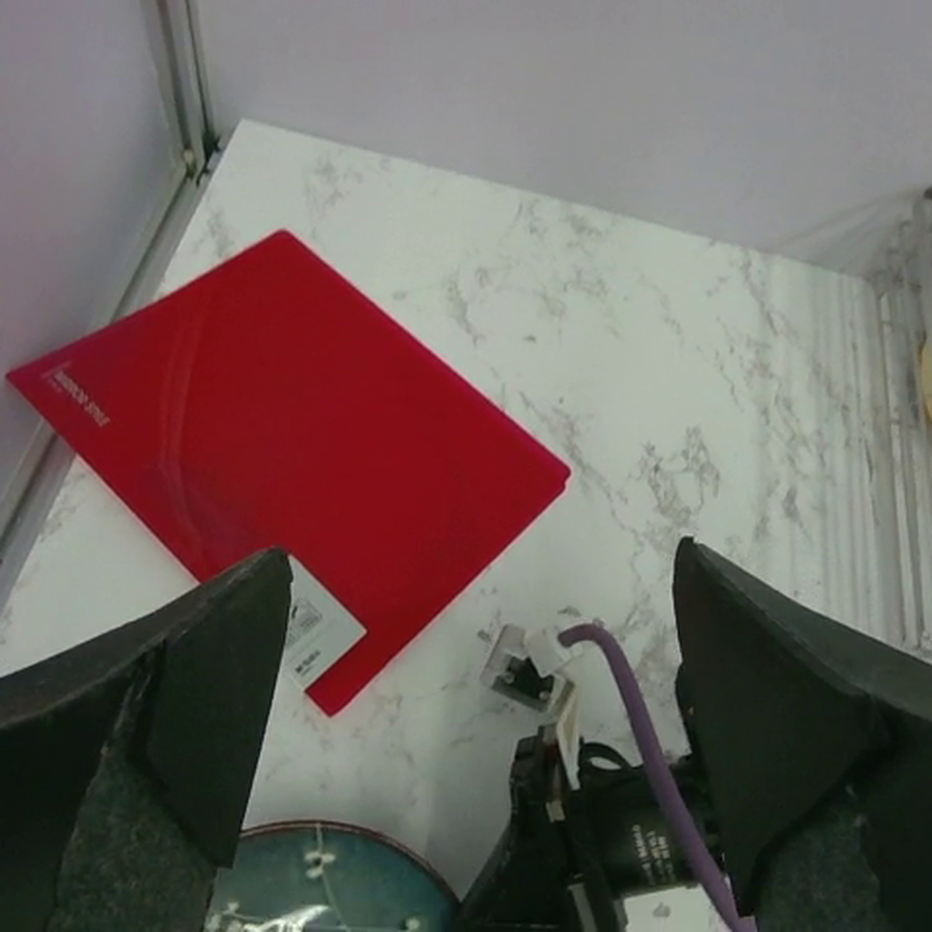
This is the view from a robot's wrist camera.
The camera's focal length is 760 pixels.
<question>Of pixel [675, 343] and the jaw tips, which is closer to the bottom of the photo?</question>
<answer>the jaw tips</answer>
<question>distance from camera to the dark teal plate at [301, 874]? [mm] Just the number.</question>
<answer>381</answer>
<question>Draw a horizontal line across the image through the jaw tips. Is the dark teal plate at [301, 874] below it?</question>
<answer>yes</answer>
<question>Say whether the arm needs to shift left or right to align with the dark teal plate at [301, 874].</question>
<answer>left</answer>
